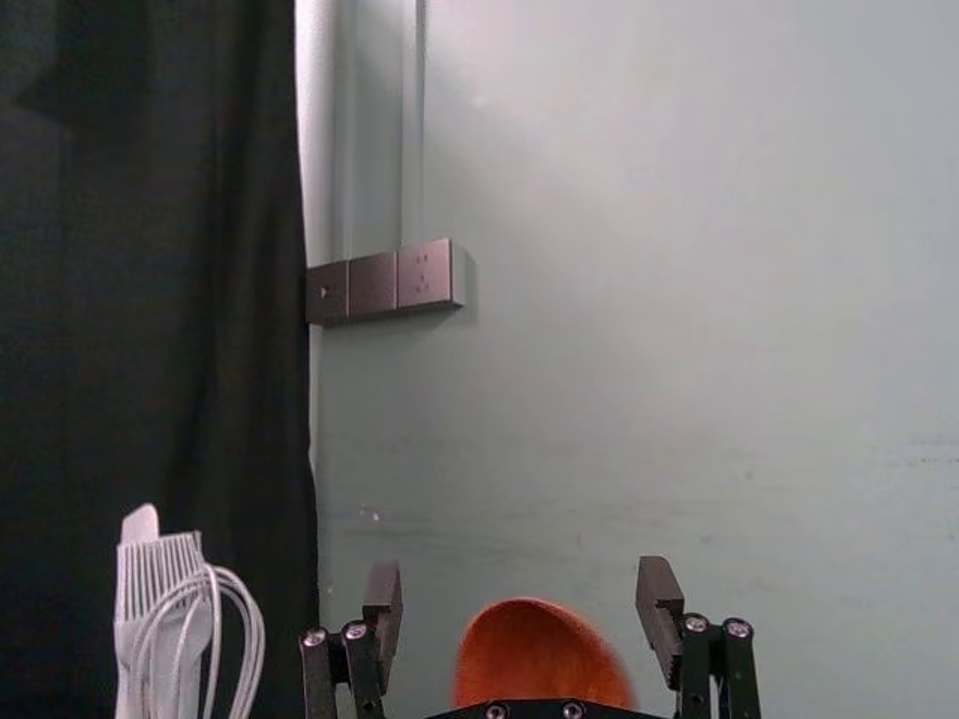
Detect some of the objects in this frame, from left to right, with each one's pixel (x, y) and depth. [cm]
1. white basting brush: [149, 568]; 24.7 cm
2. black curtain: [153, 346]; 77.6 cm
3. white whisk: [174, 629]; 23.5 cm
4. grey electrical socket: [430, 274]; 78.7 cm

